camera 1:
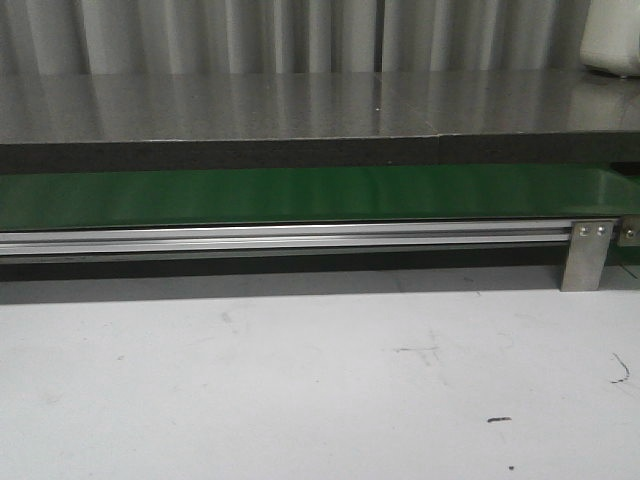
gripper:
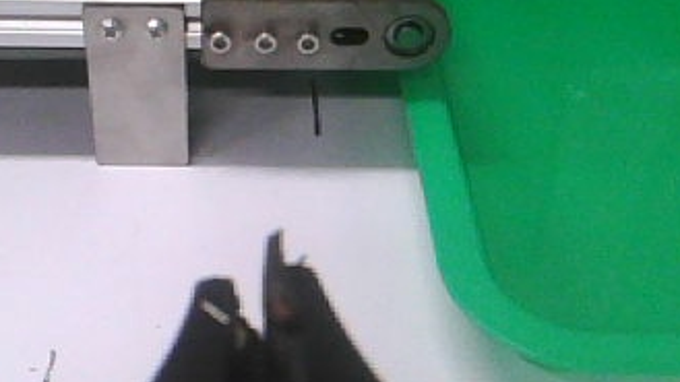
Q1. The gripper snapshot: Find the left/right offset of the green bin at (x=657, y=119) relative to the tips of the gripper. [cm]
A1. right by 15.5 cm

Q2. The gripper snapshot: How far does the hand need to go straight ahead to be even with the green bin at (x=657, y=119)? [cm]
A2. 26.3 cm

